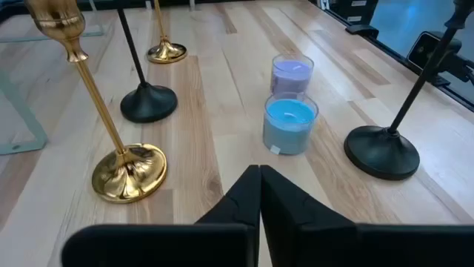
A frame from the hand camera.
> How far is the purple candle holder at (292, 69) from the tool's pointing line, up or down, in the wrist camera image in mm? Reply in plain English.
31 millimetres up in the wrist view.
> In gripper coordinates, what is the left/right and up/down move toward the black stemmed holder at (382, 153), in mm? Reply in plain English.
Move the gripper 131 millimetres right and 41 millimetres down.
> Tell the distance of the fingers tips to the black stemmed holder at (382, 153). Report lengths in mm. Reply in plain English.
182 millimetres away.
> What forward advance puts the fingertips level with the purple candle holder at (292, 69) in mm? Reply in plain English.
About 219 millimetres along the axis.
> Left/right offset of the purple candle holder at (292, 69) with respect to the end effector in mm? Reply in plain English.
Looks like 57 millimetres right.
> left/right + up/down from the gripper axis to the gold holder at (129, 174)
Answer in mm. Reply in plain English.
To line the gripper up with the gold holder at (129, 174) in its own frame, it should move 110 millimetres left and 52 millimetres down.
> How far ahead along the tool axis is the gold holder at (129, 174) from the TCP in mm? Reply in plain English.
95 millimetres more.
